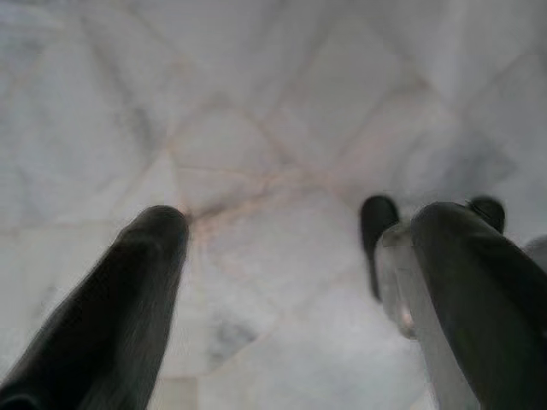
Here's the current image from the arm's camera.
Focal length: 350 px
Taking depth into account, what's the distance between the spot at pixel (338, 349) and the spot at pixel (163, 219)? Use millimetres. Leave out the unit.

611

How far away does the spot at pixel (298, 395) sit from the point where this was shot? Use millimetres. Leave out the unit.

636

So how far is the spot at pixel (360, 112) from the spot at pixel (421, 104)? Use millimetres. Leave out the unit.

102

